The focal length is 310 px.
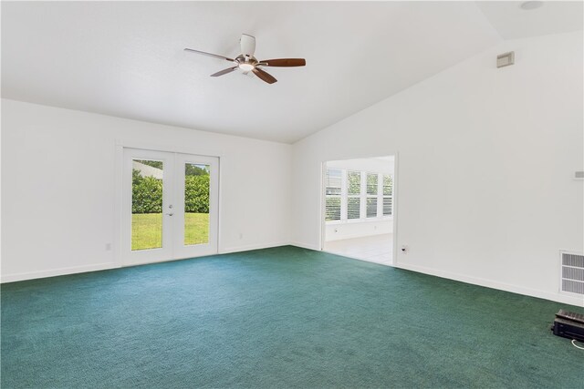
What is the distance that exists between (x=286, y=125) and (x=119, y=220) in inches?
138

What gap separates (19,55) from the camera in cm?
330

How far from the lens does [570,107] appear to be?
148 inches

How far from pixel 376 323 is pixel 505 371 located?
1.09 metres

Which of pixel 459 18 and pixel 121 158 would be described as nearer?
pixel 459 18

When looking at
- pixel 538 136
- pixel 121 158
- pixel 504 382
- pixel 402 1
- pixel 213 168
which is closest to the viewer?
pixel 504 382

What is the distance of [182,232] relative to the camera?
5918mm

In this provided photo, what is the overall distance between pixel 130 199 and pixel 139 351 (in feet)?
11.1

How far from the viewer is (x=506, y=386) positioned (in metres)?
2.12

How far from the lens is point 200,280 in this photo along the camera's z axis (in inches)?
178

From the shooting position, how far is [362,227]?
368 inches

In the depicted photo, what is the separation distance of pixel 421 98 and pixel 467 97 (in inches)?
28.2

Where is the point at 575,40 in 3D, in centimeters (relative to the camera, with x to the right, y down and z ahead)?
(346, -188, 373)

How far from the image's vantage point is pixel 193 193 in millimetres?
6078

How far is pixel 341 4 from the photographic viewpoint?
319 cm

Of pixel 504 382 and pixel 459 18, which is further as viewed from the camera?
pixel 459 18

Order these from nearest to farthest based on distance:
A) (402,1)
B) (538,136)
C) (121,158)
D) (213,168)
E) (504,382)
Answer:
(504,382), (402,1), (538,136), (121,158), (213,168)

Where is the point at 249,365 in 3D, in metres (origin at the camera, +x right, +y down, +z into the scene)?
(-0.32, 1.31, 2.34)

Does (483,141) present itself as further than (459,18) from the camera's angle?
Yes

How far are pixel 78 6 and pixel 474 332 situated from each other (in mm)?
4759

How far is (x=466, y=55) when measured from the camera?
14.6 feet

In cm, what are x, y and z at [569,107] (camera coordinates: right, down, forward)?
(341, -108, 376)

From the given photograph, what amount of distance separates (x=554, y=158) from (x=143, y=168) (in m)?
6.18
